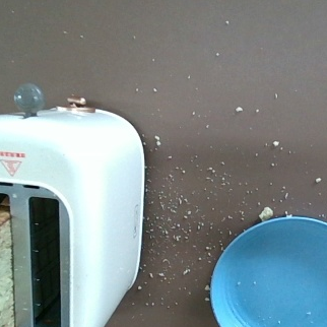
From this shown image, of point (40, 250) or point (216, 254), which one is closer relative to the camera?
point (40, 250)

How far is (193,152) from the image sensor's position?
0.464 m

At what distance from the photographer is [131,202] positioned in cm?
42.2

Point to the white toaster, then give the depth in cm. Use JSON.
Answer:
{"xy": [94, 205], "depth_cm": 33.5}

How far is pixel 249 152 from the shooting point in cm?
45.1

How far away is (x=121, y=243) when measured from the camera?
15.71 inches

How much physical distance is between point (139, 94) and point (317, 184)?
9.05 inches

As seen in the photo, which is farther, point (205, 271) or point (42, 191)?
point (205, 271)

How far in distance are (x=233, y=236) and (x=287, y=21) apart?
0.825 feet

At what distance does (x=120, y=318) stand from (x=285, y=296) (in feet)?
0.715

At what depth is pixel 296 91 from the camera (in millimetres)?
430

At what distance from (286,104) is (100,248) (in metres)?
0.254

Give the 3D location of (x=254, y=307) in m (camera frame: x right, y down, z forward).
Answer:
(0.114, 0.183, 0.477)

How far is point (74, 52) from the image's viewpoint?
0.470m

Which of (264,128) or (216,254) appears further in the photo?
(216,254)

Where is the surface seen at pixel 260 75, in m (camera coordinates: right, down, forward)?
(0.108, -0.098, 0.435)

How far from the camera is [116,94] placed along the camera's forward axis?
469 millimetres

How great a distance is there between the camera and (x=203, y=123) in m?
0.456
